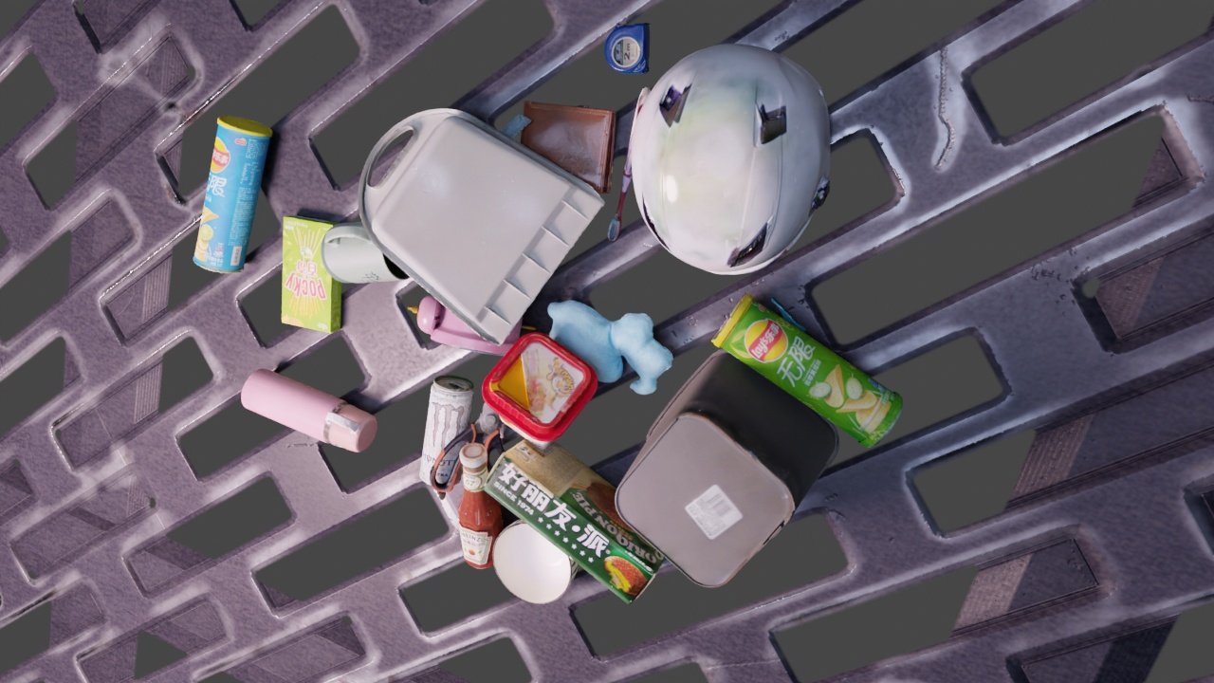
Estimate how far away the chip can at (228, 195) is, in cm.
122.6
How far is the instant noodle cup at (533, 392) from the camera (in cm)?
108.7
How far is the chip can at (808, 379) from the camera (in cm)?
99.3
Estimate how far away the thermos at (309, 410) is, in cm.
125.2
